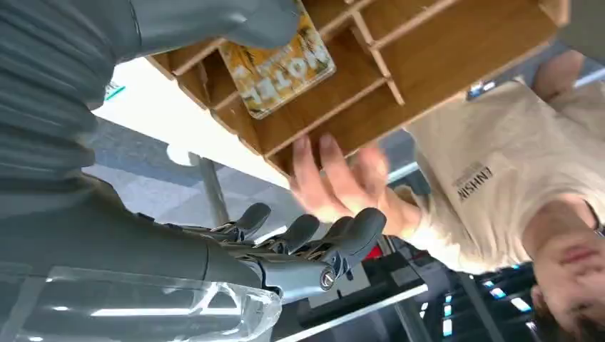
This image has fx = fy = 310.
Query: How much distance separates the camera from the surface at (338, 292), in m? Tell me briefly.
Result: The scene depth at the surface at (338, 292) is 0.936m.
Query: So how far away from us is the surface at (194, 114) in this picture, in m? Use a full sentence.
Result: The distance between the camera and the surface at (194, 114) comes out to 0.330m.
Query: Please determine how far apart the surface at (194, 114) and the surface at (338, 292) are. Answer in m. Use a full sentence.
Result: As the crow flies, the surface at (194, 114) to the surface at (338, 292) is 0.773m.
